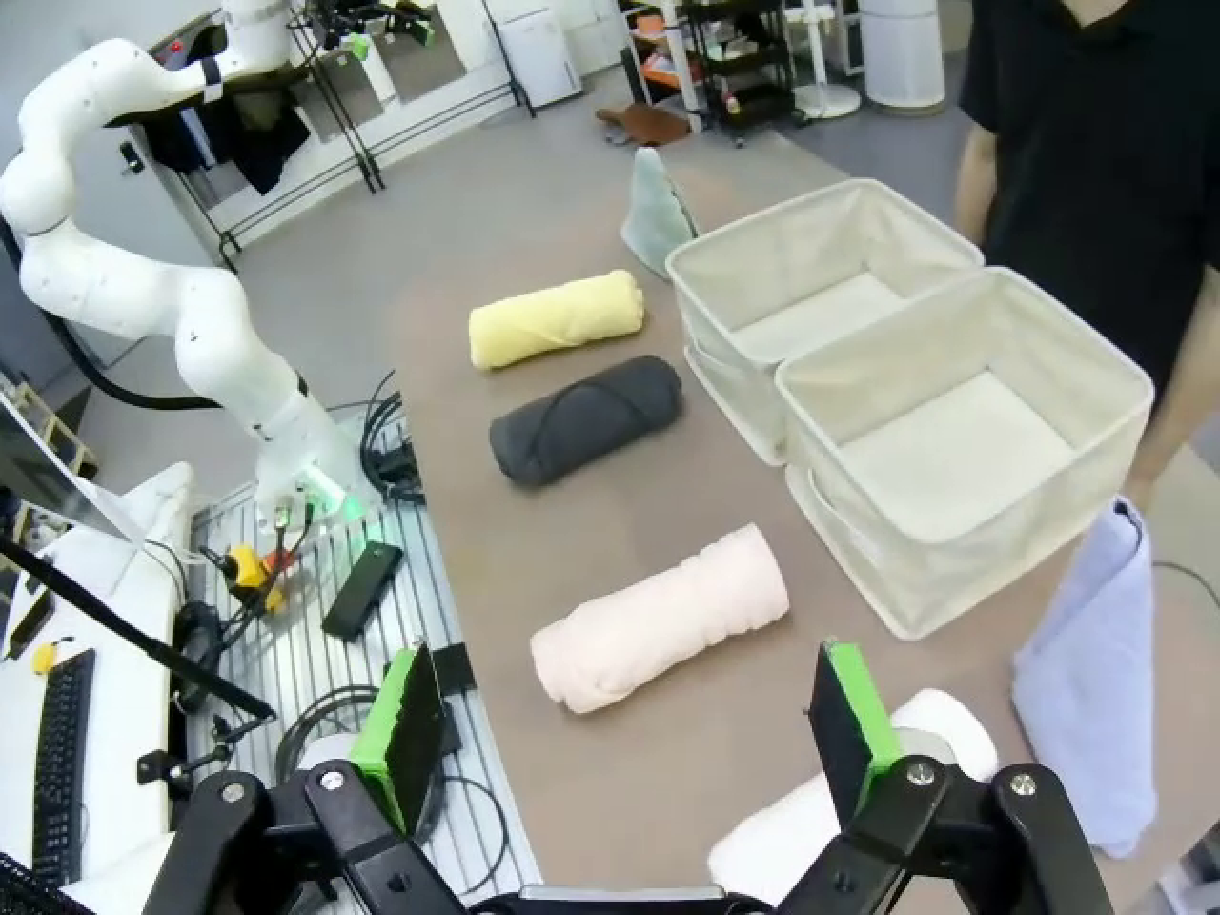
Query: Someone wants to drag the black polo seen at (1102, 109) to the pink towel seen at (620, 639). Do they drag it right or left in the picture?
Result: Left
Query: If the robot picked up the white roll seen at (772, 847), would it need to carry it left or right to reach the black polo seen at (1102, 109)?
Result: Right
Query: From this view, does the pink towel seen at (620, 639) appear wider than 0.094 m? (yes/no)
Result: No
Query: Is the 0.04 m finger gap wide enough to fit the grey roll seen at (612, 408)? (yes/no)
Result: No
